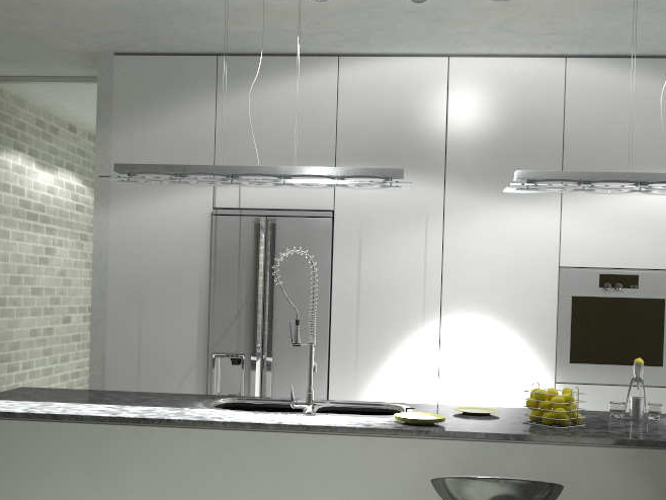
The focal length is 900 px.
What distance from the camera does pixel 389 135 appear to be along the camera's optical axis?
219 inches

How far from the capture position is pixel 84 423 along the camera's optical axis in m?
3.69

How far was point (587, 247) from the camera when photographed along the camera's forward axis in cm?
543

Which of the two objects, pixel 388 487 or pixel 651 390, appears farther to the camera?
pixel 651 390

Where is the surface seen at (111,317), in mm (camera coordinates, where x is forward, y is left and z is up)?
(5642, 1399, -426)

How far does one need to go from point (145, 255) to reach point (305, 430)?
94.5 inches

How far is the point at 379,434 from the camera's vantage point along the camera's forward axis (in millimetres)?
3595

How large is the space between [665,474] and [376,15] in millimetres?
2740

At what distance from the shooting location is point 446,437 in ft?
11.7

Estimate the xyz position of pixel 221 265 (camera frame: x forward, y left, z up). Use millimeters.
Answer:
(5561, 694, -99)

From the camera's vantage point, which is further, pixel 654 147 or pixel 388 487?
pixel 654 147

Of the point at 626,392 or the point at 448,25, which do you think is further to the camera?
the point at 626,392

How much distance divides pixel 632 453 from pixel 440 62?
287 cm

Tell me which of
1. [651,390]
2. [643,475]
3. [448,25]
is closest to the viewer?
[643,475]

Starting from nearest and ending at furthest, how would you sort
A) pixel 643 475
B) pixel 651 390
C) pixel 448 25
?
pixel 643 475, pixel 448 25, pixel 651 390

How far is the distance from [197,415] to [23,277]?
10.2ft

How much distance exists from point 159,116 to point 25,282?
1680mm

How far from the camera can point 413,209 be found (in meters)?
5.52

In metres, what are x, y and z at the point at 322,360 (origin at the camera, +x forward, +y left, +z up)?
(5.48, 0.07, -0.68)

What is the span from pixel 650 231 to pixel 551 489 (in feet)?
9.38

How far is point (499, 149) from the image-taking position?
217 inches

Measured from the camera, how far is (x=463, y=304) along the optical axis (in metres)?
5.47

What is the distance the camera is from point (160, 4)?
476cm
